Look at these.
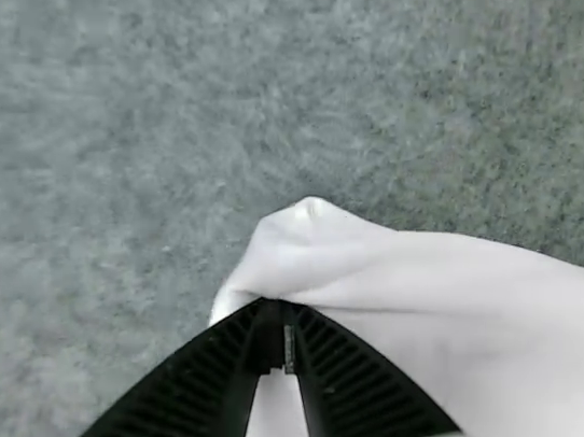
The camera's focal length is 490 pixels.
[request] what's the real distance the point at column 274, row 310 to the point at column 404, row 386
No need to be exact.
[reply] Approx. 44 millimetres.
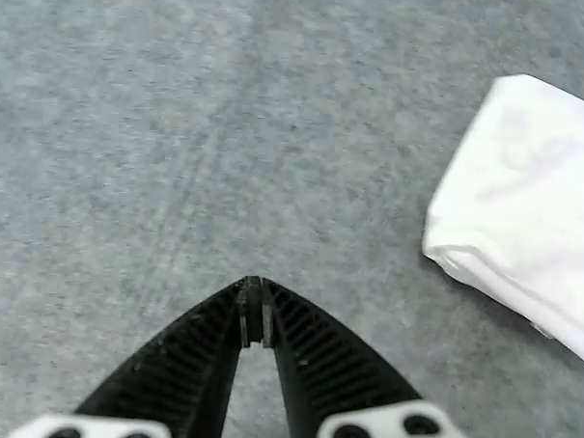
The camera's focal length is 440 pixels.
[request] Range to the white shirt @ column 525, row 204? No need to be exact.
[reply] Approx. 301 millimetres.
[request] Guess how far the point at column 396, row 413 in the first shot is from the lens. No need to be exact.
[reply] Approx. 87 millimetres.
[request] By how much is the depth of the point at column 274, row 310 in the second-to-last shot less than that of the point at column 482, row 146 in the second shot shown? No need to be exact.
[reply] 170 millimetres.
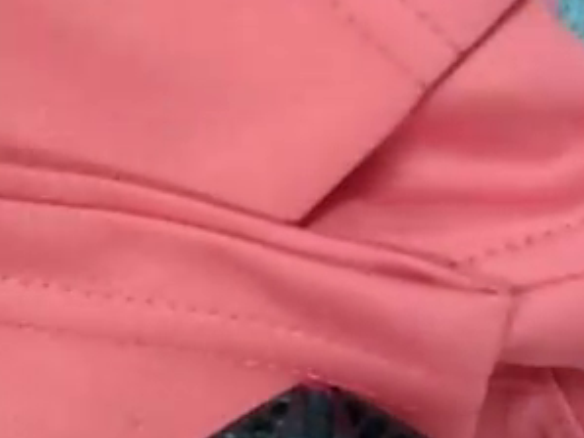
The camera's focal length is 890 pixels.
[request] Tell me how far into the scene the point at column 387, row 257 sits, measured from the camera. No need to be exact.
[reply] Approx. 135 millimetres.
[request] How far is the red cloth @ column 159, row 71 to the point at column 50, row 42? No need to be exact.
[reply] Approx. 16 millimetres.
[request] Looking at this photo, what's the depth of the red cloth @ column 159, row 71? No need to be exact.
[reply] Approx. 136 millimetres.
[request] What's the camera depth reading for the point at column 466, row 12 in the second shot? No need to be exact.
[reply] Approx. 298 millimetres.
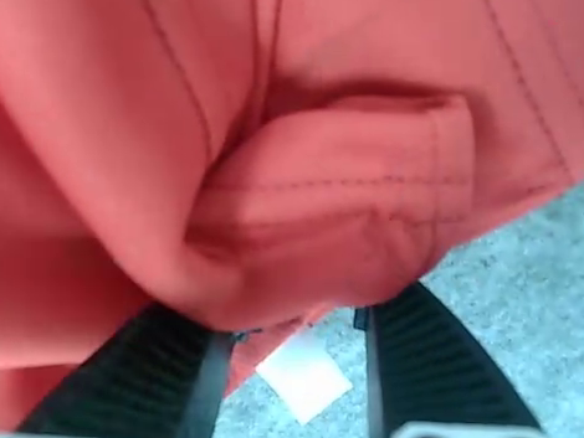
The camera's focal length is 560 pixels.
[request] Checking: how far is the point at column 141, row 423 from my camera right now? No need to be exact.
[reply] Approx. 84 millimetres.
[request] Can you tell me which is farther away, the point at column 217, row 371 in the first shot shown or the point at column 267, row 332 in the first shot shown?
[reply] The point at column 267, row 332 in the first shot shown.
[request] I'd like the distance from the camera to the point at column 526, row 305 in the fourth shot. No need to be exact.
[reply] Approx. 135 millimetres.
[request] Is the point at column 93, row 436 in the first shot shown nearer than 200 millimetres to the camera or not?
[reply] Yes.
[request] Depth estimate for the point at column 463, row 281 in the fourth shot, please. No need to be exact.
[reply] Approx. 129 millimetres.
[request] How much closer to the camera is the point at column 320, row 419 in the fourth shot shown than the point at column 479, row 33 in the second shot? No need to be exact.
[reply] 147 millimetres.
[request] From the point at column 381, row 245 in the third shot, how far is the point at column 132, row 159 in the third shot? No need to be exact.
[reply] Approx. 40 millimetres.
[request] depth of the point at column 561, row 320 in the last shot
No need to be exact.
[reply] Approx. 138 millimetres.
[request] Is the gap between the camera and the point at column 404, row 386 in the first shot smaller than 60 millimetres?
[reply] No.
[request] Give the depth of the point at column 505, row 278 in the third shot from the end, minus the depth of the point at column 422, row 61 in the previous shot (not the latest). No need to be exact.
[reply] 155 millimetres.
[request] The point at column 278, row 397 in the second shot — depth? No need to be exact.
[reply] Approx. 279 millimetres.
